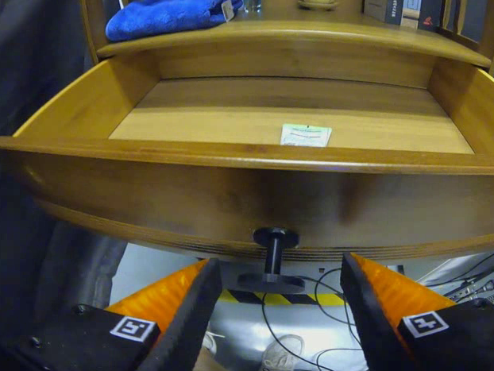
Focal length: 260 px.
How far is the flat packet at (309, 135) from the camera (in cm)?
29.2
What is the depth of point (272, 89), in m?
0.369
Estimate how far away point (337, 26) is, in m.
0.285
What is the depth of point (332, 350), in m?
0.644
